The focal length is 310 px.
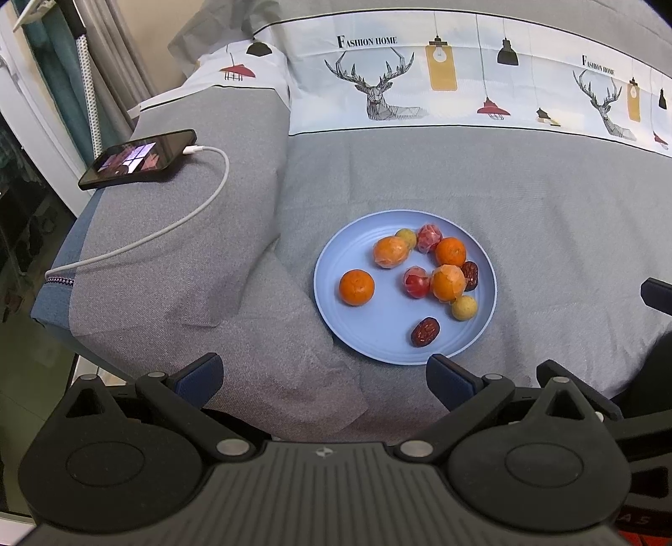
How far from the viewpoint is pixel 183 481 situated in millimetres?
45

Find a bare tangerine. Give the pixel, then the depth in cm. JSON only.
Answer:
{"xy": [356, 287], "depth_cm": 31.7}

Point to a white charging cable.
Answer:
(168, 229)

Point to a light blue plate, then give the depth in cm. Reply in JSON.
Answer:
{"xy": [378, 336], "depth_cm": 31.0}

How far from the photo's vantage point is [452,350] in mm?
278

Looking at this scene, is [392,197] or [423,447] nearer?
[423,447]

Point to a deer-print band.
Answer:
[420, 84]

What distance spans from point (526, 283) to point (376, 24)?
575 mm

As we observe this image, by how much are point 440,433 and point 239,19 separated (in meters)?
0.820

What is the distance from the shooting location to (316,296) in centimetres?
31.8

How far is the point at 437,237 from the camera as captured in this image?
0.343 meters

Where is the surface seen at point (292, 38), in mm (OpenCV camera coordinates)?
(-73, -507, 506)

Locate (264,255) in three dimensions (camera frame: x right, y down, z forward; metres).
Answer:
(-0.073, -0.030, 0.355)

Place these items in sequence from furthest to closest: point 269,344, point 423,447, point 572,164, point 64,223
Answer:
point 64,223, point 572,164, point 269,344, point 423,447

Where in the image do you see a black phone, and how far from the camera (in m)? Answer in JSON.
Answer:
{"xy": [139, 160], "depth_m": 0.279}

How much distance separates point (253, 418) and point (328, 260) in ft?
0.637

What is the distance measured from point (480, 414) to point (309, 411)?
195 mm

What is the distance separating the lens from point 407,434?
10.26 inches

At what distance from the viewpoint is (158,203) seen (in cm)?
25.9

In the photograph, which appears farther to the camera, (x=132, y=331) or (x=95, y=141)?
(x=95, y=141)

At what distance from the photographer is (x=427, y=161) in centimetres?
46.4

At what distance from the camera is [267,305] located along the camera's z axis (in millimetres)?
313
